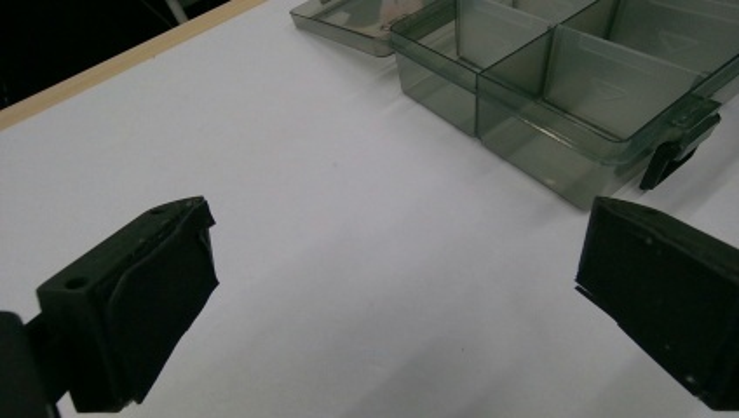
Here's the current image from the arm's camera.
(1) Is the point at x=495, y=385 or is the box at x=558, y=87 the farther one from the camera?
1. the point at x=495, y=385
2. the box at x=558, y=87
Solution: 2
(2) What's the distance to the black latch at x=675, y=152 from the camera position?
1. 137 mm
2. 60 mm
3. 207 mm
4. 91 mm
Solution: 1
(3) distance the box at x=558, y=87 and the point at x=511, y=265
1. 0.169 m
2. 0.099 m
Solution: 2
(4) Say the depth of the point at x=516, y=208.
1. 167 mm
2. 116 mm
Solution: 1
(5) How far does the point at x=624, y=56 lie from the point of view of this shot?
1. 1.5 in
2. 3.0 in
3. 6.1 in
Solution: 3
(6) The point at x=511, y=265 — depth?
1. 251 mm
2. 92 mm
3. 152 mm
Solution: 3
